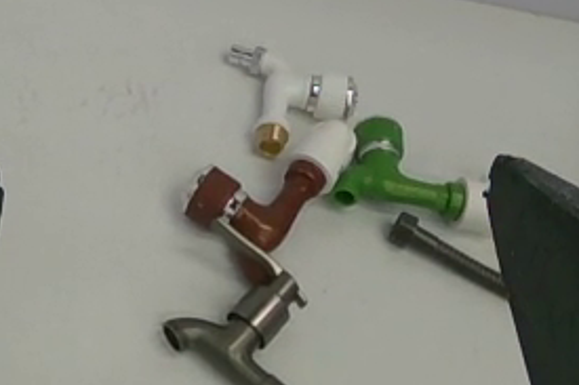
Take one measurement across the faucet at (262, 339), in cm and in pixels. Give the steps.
Actual size ~ 6.8 cm
Edge pixels: (230, 382), (300, 292)
Size in the image = sqrt((300 - 230)**2 + (382 - 292)**2) = 114 px
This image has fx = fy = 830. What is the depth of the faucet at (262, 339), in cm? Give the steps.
Depth = focal length * actual size / size in the image = 830 * 6.8 / 114 = 49.5 cm
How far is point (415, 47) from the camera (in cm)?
77.4
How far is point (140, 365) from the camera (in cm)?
46.0
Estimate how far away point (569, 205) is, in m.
0.11
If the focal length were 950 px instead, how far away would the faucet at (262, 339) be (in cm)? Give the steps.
Depth = focal length * actual size / size in the image = 950 * 6.8 / 114 = 56.7 cm
